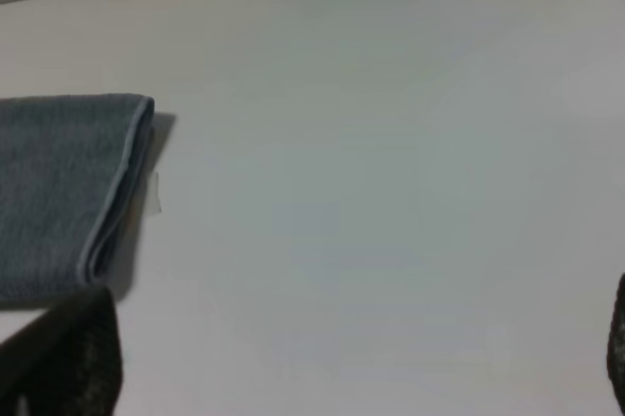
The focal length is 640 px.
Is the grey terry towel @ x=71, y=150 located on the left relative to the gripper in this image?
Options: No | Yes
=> Yes
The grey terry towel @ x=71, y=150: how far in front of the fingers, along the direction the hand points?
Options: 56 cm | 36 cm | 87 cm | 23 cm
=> 36 cm
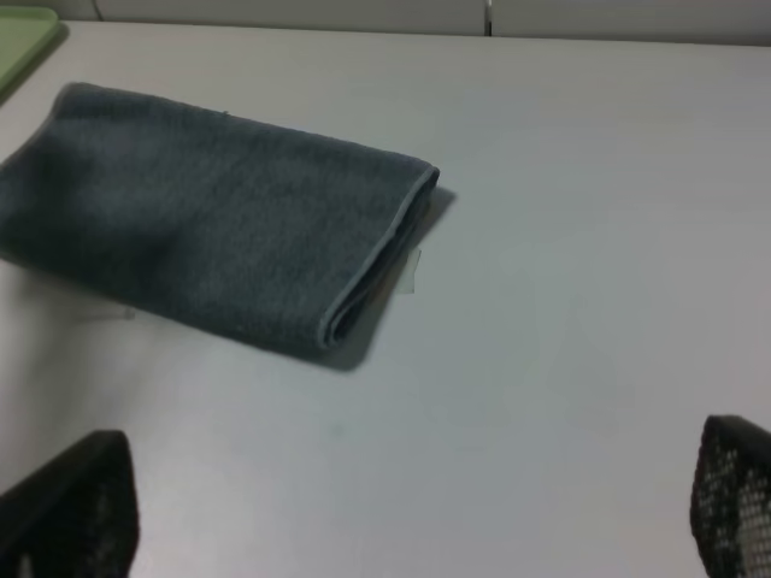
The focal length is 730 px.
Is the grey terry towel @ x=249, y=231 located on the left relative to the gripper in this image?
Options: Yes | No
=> Yes
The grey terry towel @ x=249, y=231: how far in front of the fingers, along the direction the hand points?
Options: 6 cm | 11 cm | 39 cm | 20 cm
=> 39 cm
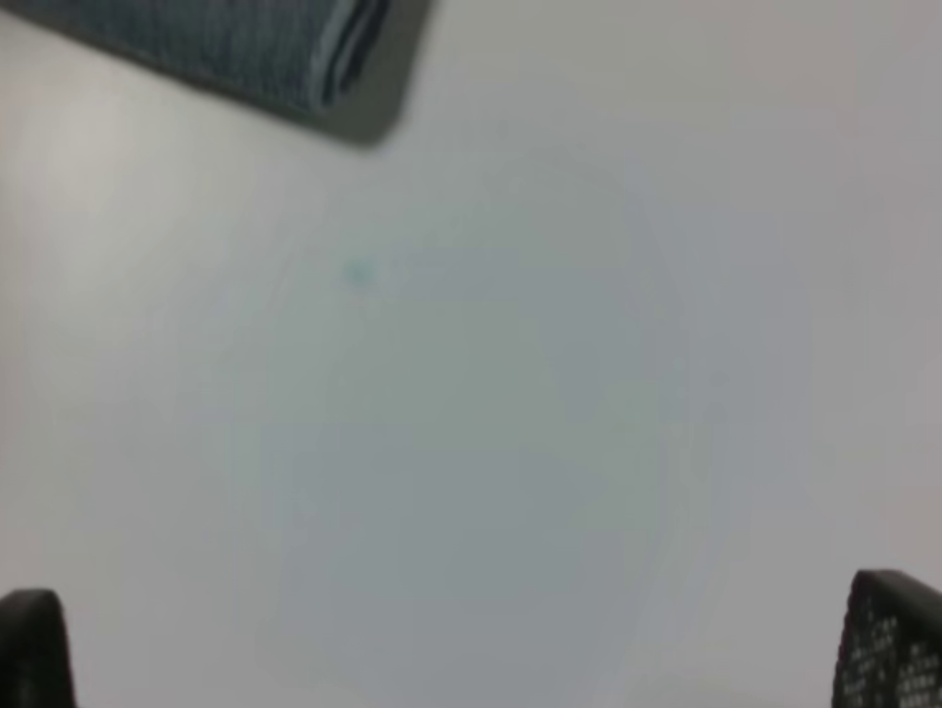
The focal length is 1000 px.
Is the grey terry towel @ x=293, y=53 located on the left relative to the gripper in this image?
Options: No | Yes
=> Yes
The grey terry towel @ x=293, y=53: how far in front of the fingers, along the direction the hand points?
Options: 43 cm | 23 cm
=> 23 cm
